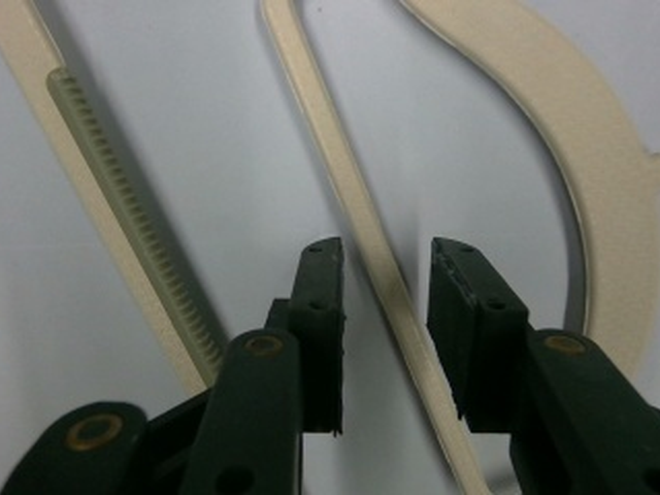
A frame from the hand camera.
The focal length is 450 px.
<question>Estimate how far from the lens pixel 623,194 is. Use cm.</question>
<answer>10.8</answer>
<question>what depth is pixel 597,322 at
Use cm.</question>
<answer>9.9</answer>
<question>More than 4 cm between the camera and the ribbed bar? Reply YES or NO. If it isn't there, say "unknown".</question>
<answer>YES</answer>
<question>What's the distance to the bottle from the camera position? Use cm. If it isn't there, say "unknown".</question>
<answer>unknown</answer>
